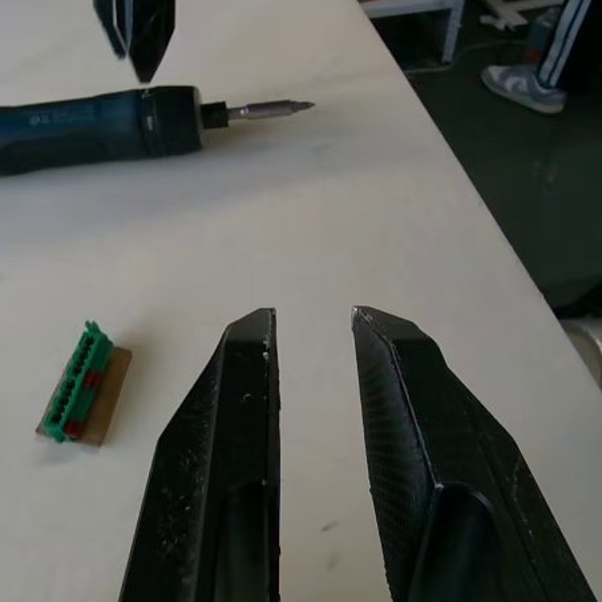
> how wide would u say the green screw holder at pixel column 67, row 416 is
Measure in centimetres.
1.4 cm
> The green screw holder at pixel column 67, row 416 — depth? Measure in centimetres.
20.1 cm
